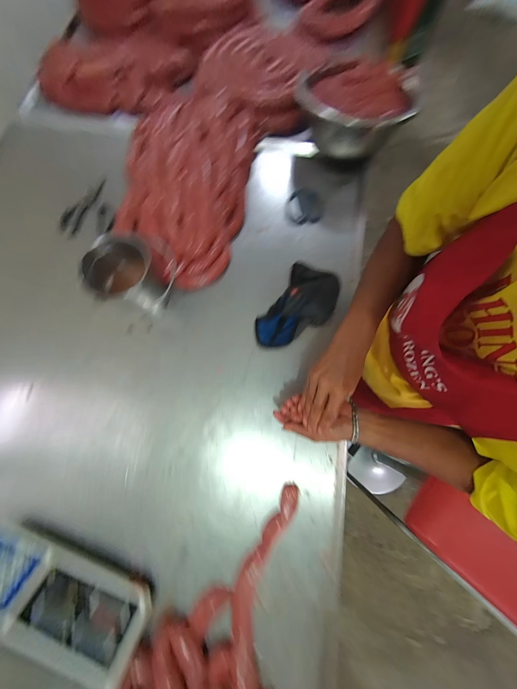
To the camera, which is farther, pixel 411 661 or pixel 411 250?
pixel 411 661

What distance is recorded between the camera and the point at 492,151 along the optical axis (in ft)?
0.62

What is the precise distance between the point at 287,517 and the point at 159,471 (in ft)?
0.89

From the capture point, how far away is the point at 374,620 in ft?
3.11

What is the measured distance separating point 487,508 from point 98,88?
4.119 ft

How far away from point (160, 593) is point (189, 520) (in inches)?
4.57

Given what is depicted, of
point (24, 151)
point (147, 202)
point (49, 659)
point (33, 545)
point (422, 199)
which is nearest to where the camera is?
point (422, 199)

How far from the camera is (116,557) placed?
1.333ft

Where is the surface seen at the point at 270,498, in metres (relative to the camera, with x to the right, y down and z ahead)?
(0.023, 0.305, 0.439)

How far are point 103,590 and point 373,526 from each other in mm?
1096

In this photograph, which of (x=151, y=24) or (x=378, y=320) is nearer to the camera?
(x=378, y=320)

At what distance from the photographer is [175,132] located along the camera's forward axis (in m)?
0.52

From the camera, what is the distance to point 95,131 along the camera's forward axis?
2.071ft

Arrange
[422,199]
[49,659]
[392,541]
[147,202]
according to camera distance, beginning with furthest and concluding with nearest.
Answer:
1. [392,541]
2. [147,202]
3. [49,659]
4. [422,199]

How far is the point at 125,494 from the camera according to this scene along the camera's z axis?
0.44m

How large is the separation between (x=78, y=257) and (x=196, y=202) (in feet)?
2.19

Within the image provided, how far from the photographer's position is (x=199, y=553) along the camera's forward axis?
0.41 meters

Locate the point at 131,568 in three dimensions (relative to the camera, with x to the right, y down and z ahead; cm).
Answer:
(-22.9, 40.3, 40.0)

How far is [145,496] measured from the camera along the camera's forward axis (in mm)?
440

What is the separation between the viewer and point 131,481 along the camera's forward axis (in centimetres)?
44.7

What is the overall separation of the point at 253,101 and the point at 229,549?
103.6 cm

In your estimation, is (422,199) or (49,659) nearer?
(422,199)

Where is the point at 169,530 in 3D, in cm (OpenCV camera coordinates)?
(-17.1, 35.5, 42.4)
